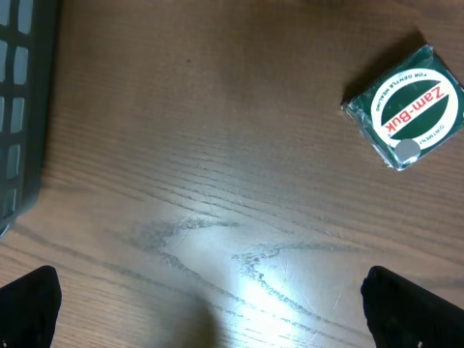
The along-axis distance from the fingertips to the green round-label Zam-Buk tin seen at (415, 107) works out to 0.143 metres.
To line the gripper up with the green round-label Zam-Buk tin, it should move 0.143 metres right and 0.019 metres up.
